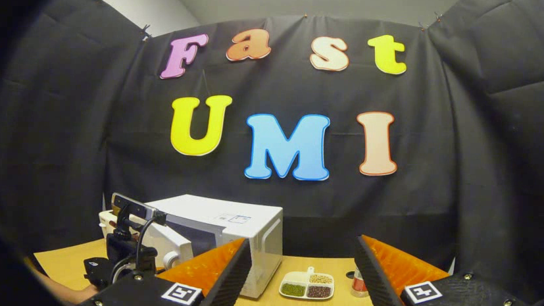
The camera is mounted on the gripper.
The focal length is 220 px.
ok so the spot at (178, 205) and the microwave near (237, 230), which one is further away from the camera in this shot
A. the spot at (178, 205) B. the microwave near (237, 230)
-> A.
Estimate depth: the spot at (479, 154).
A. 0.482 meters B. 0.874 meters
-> A.
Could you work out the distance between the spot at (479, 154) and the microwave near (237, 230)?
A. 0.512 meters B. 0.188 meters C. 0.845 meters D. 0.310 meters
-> C.
